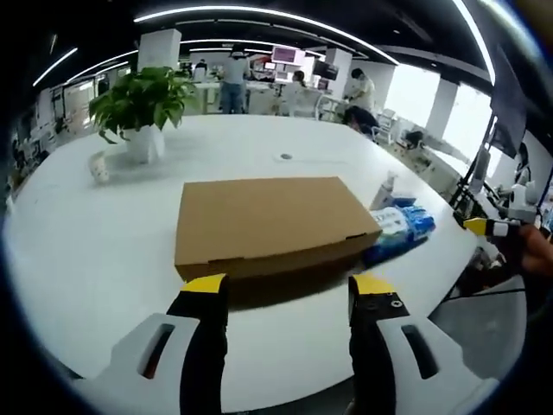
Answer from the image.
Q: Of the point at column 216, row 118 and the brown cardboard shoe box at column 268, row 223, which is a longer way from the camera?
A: The point at column 216, row 118.
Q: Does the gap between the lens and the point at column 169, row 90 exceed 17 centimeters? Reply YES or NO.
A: YES.
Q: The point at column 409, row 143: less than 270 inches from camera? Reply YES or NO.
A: YES.
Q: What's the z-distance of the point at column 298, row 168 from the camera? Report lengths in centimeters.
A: 55.8 centimeters.
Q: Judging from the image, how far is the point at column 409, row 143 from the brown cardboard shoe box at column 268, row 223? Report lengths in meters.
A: 4.984 meters.
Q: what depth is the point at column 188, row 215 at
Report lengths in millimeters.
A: 220 millimeters.
